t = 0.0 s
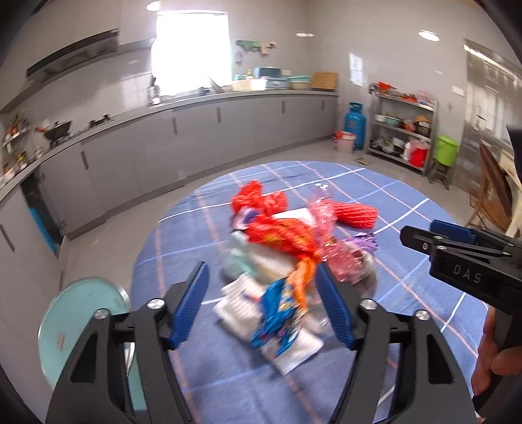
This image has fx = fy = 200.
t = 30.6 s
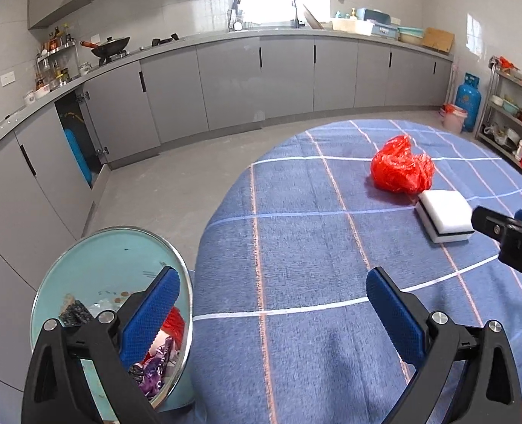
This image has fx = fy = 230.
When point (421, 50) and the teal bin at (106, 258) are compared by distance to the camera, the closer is the teal bin at (106, 258).
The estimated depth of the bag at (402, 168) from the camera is 0.21 metres.
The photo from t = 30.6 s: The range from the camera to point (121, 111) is 1.28 metres.
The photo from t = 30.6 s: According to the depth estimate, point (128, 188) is 1.34 metres from the camera.
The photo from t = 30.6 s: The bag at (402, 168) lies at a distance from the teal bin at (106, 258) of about 0.37 metres.
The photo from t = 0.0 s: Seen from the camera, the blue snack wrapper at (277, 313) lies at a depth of 0.13 metres.
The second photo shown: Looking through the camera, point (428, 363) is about 0.04 metres away.
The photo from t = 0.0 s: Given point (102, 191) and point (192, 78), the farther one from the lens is point (192, 78).
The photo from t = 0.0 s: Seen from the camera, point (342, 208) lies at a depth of 0.31 metres.
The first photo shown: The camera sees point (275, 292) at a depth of 0.15 metres.
